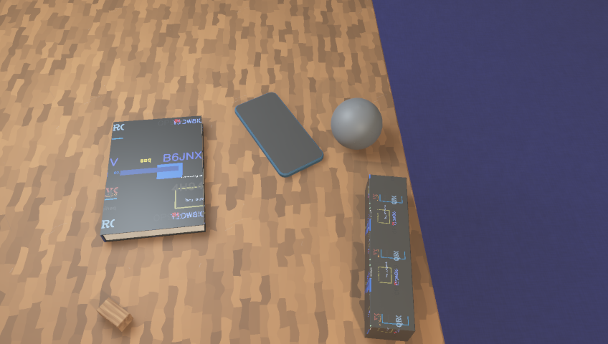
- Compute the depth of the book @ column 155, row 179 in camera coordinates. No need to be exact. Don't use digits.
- Sixty centimetres.
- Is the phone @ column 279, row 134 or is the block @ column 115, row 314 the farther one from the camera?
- The phone.
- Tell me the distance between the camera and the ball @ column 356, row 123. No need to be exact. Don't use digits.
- Sixty-one centimetres.
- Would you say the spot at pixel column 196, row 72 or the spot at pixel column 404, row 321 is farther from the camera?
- The spot at pixel column 196, row 72.
